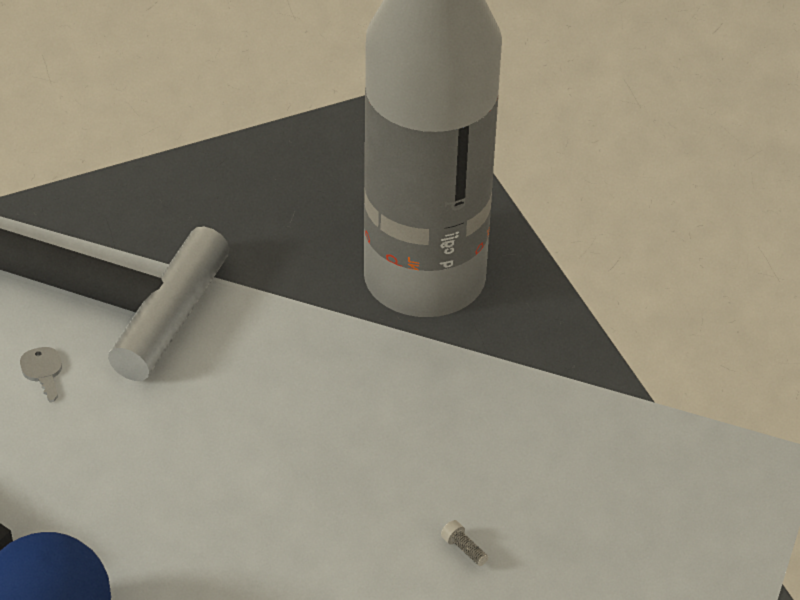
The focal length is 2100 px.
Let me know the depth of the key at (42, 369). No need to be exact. 1.2 metres.
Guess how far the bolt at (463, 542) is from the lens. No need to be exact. 1.1 metres.
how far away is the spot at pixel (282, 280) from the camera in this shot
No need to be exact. 1.3 metres.
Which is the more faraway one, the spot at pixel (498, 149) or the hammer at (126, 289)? The spot at pixel (498, 149).
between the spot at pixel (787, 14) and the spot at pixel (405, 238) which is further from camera The spot at pixel (787, 14).
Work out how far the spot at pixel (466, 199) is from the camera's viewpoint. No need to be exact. 1.2 metres.
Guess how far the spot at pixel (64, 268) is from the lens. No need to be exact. 1.3 metres.
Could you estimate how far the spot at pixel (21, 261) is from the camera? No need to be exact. 1.3 metres.
